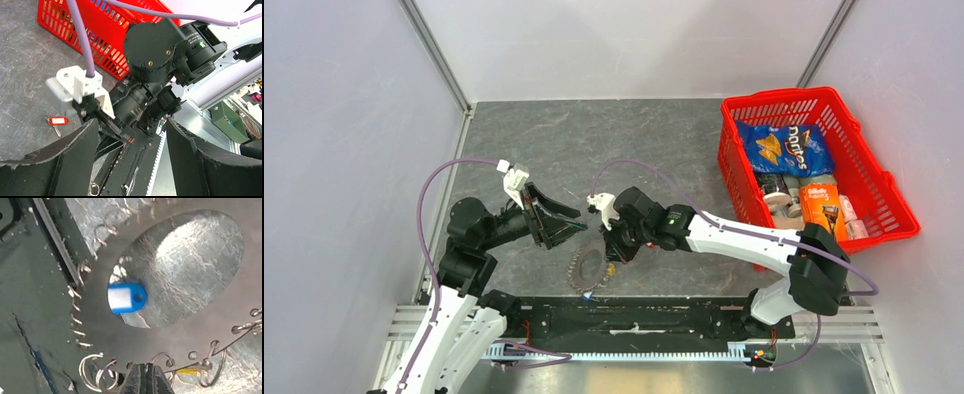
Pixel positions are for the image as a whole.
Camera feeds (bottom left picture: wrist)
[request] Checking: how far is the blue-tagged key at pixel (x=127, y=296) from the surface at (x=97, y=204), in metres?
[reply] approx 0.075 metres
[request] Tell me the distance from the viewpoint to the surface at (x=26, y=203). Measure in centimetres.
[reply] I'd say 30.7 centimetres.
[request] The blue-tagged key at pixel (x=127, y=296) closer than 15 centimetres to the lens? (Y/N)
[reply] N
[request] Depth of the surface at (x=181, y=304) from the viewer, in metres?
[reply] I'd say 0.258 metres.
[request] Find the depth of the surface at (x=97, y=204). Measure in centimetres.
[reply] It's roughly 28.0 centimetres from the lens.
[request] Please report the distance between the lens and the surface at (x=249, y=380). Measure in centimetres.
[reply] 24.1 centimetres.
